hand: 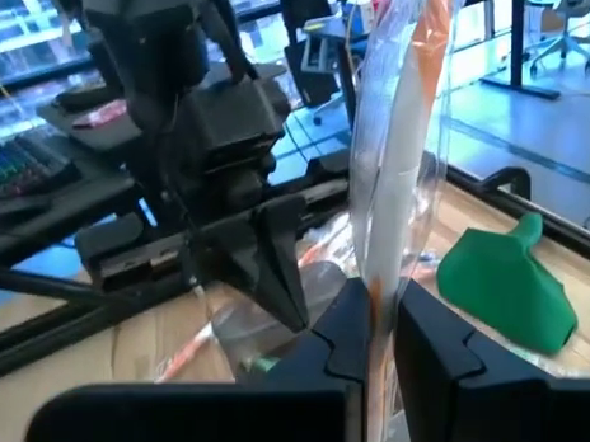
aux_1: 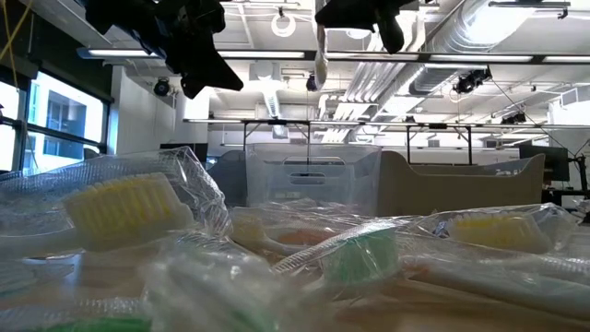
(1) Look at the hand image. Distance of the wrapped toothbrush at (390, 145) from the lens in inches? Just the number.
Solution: 3.5
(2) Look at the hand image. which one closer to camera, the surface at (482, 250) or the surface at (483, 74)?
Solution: surface at (482, 250)
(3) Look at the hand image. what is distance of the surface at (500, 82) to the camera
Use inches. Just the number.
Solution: 127.3
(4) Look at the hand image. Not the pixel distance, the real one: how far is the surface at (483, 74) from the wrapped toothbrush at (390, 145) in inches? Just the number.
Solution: 155.4
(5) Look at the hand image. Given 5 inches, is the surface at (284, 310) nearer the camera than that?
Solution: no
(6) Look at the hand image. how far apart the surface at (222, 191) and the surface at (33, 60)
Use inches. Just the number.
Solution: 133.5
